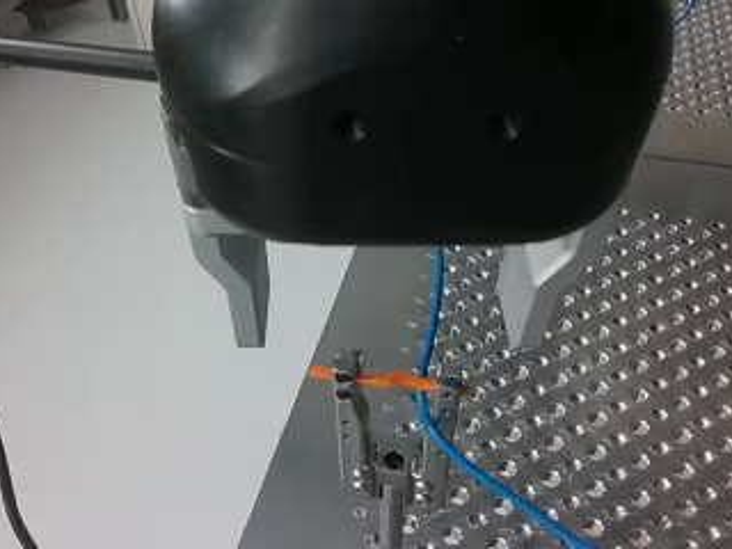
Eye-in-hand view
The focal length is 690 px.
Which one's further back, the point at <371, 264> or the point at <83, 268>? The point at <83, 268>
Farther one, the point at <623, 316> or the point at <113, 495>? The point at <113, 495>
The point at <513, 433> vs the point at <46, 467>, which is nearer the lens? The point at <513, 433>
